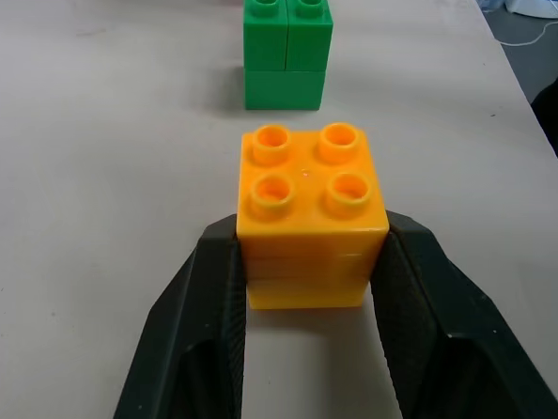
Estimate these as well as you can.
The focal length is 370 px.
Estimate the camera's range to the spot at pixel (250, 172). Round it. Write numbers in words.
three inches
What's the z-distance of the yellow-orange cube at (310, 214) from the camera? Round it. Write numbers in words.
three inches
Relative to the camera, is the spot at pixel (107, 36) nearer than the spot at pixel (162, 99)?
no
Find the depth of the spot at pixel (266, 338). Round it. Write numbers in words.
three inches
